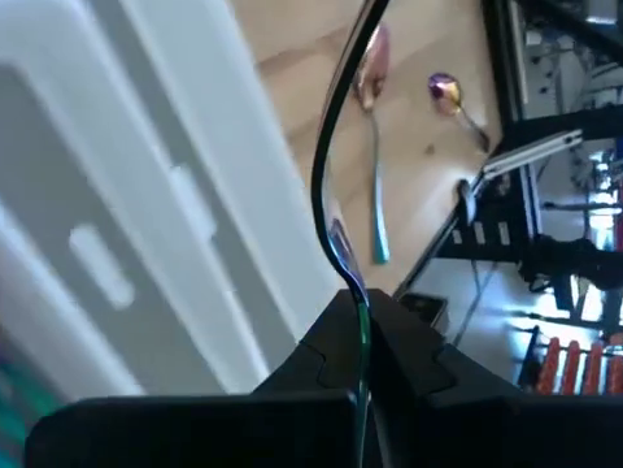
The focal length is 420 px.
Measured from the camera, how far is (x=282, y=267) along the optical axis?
0.946 ft

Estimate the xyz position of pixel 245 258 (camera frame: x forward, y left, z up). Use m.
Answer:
(0.264, 0.041, -0.015)

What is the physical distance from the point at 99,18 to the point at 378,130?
0.25 metres

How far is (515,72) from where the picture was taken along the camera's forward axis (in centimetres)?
64.6

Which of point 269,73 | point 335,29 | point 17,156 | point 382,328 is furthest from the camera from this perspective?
point 335,29

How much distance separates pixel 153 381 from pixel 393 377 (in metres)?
0.18

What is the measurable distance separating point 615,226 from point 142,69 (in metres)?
4.42

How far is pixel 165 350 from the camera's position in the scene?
8.77 inches

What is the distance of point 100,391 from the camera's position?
0.20 metres

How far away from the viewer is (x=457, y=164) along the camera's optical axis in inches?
20.77

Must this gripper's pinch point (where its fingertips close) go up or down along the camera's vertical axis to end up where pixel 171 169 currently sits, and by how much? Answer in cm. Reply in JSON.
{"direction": "up", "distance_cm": 5.4}

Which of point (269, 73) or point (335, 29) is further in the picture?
point (335, 29)

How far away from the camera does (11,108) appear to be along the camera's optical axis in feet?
0.55

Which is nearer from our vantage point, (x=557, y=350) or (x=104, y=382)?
(x=104, y=382)

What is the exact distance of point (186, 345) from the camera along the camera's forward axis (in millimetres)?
232

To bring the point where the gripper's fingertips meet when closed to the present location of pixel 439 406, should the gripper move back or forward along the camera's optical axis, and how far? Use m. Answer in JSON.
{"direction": "back", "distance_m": 0.055}

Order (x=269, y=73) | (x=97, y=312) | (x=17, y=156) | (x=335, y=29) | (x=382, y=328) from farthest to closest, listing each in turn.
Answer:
(x=335, y=29), (x=269, y=73), (x=97, y=312), (x=17, y=156), (x=382, y=328)

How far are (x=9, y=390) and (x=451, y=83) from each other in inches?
19.91

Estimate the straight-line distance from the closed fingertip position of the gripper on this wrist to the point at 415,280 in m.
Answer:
0.35

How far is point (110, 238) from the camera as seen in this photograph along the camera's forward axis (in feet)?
0.66

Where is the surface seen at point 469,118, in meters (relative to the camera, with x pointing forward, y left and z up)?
(0.555, -0.210, 0.152)

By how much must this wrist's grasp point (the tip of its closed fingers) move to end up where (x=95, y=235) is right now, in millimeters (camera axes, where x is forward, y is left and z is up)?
(85, 112, 19)

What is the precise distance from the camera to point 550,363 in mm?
3411

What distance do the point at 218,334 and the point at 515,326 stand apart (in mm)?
3864

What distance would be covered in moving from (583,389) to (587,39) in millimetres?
3508

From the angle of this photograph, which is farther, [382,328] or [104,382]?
[104,382]

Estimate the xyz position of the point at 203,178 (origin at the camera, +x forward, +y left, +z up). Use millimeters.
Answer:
(239, 61, 31)
